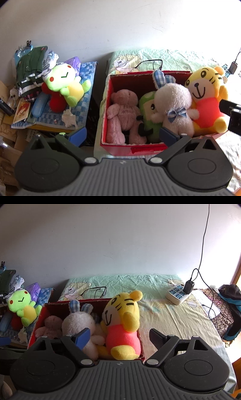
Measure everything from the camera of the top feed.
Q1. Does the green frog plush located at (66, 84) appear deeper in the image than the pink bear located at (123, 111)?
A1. Yes

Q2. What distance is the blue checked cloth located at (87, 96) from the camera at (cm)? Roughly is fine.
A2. It's roughly 46 cm from the lens.

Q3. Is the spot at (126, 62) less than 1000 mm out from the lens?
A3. Yes

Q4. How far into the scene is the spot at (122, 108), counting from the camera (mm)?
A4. I'd say 265 mm.

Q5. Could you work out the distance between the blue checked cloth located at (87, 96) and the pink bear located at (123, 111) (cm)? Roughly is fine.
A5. Estimated: 26 cm.

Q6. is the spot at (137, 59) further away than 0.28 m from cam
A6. Yes

